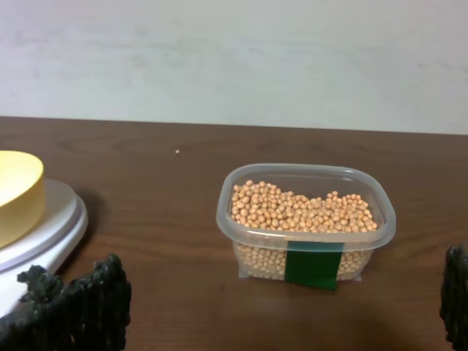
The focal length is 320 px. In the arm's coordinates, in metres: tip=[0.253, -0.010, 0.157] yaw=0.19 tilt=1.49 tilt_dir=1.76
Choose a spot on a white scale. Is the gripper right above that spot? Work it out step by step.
White scale: pixel (45, 245)
Going straight down, the gripper lands: below the image
Error right in the image ≈ -0.205 m
Error up in the image ≈ 0.146 m
Image right, in the arm's axes = (cos(yaw), sin(yaw)) = (cos(0.19), sin(0.19)) = (0.982, 0.189)
Image up, in the arm's axes = (-sin(yaw), cos(yaw)) = (-0.189, 0.982)
Move = error right · image right + error up · image up = -0.205 · (0.982, 0.189) + 0.146 · (-0.189, 0.982) = (-0.229, 0.105) m
Target = tip + move = (0.253, -0.010) + (-0.229, 0.105) = (0.024, 0.095) m
Length of the move = √((-0.229)² + 0.105²) = 0.252 m
Lined up (within 0.02 m)? 0.252 ≥ 0.02, so no
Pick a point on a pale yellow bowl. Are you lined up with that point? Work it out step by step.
Pale yellow bowl: pixel (6, 189)
Going straight down, the gripper lands: below the image
Error right in the image ≈ -0.275 m
Error up in the image ≈ 0.203 m
Image right, in the arm's axes = (cos(yaw), sin(yaw)) = (cos(0.19), sin(0.19)) = (0.982, 0.189)
Image up, in the arm's axes = (-sin(yaw), cos(yaw)) = (-0.189, 0.982)
Move = error right · image right + error up · image up = -0.275 · (0.982, 0.189) + 0.203 · (-0.189, 0.982) = (-0.308, 0.147) m
Target = tip + move = (0.253, -0.010) + (-0.308, 0.147) = (-0.055, 0.137) m
Length of the move = √((-0.308)² + 0.147²) = 0.341 m
Lined up (within 0.02 m)? 0.341 ≥ 0.02, so no
